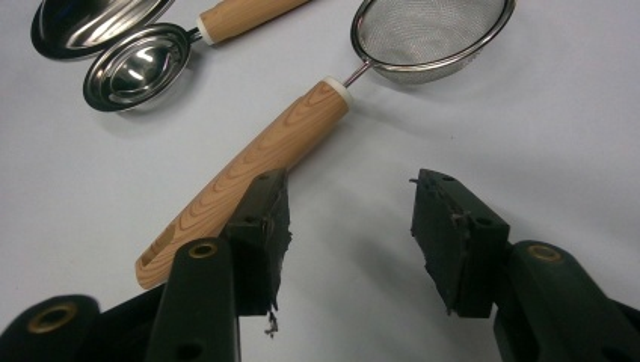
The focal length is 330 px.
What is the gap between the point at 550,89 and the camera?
0.15 m

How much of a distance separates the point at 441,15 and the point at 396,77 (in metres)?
0.06

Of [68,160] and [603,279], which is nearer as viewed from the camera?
[603,279]

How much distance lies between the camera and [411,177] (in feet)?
0.48

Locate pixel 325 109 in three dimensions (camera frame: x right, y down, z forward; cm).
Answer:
(0.2, -3.0, 14.0)

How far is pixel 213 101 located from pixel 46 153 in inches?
4.70

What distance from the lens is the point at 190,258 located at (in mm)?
66

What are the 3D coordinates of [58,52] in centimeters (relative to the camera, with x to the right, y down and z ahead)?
(-20.1, -9.9, 25.1)

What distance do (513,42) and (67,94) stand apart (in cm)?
28.3

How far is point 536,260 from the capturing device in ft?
0.21

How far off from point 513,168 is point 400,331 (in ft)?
0.27

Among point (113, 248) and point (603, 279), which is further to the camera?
point (113, 248)

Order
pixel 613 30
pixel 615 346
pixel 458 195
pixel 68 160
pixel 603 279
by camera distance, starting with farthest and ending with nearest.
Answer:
pixel 68 160 > pixel 613 30 > pixel 603 279 > pixel 458 195 > pixel 615 346

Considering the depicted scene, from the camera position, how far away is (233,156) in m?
0.17

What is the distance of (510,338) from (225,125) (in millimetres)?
161

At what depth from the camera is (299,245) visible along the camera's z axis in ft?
0.48

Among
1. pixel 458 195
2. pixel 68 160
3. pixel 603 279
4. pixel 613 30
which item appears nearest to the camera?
pixel 458 195

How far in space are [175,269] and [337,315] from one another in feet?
0.27

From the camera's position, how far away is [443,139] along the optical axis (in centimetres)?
14.9

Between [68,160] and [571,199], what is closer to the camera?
[571,199]

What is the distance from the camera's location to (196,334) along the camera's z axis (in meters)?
0.05

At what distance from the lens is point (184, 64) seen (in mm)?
195

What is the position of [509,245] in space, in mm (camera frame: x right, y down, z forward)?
(41, 14, 71)
